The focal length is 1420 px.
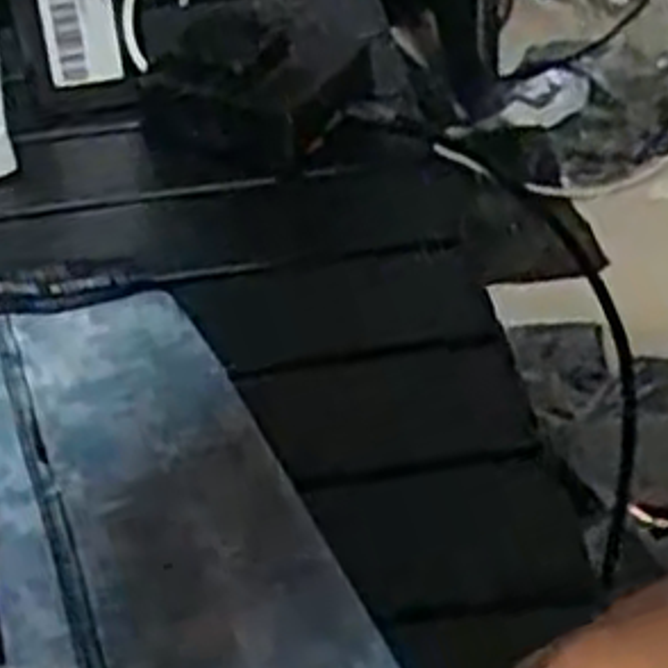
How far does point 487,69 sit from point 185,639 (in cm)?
128.3

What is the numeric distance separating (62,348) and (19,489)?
59 mm

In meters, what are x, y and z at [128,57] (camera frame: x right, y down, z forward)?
(-0.088, -0.119, 0.607)

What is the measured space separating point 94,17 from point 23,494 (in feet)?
0.818

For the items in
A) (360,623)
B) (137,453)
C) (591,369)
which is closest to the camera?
(360,623)

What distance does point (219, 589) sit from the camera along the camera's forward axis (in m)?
0.404

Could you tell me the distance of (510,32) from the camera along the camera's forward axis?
5.197 ft

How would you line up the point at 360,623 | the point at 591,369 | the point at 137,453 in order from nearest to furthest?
the point at 360,623, the point at 137,453, the point at 591,369

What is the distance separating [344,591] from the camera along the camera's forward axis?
1.294 ft

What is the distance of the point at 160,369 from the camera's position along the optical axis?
0.470 m

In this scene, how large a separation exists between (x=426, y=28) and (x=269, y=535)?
45.89 inches

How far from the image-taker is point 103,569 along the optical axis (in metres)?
0.411

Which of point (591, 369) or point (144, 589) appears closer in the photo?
point (144, 589)

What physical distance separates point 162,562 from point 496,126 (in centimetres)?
101.6

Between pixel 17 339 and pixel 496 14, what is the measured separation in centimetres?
121.2

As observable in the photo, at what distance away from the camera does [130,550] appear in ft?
1.365

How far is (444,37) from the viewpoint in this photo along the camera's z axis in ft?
5.043

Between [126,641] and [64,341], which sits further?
[64,341]

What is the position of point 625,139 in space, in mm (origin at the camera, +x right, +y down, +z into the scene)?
(277, -185, 1364)

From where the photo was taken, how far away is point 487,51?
1.584 meters

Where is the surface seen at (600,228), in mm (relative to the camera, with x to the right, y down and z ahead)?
(239, -95, 1285)

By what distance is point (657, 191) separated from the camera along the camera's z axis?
131.7 centimetres
